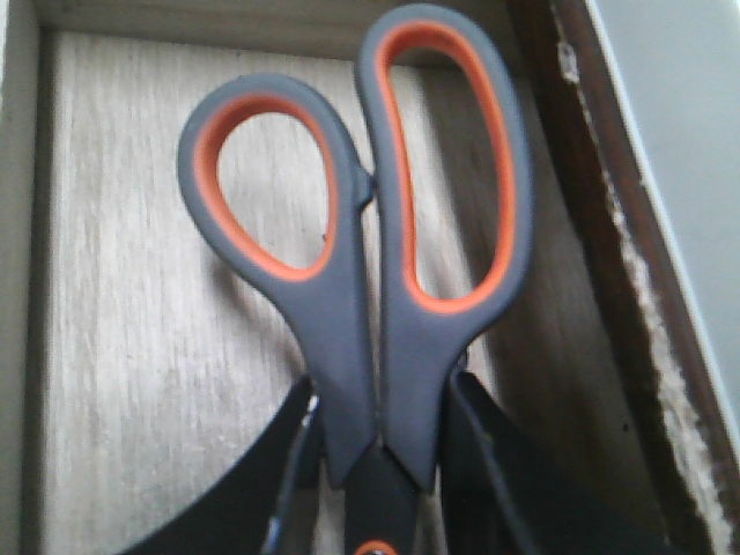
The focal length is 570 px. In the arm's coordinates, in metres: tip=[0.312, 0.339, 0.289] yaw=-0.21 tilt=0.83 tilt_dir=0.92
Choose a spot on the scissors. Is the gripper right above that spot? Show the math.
Scissors: pixel (382, 442)
Going straight down, the gripper lands at: (380, 420)
Error right in the picture ≈ -0.009 m
Error up in the picture ≈ -0.006 m
Picture right, in the arm's axes = (cos(yaw), sin(yaw)) = (cos(-0.21), sin(-0.21)) = (0.978, -0.208)
Picture up, in the arm's axes = (-sin(yaw), cos(yaw)) = (0.208, 0.978)
Move = error right × picture right + error up × picture up = -0.009 × (0.978, -0.208) + (-0.006) × (0.208, 0.978) = (-0.010, -0.004) m
Target = tip + move = (0.312, 0.339) + (-0.010, -0.004) = (0.302, 0.335) m
Distance to move = √((-0.010)² + (-0.004)²) = 0.011 m
Lined up (within 0.02 m)? 0.011 < 0.02, so yes
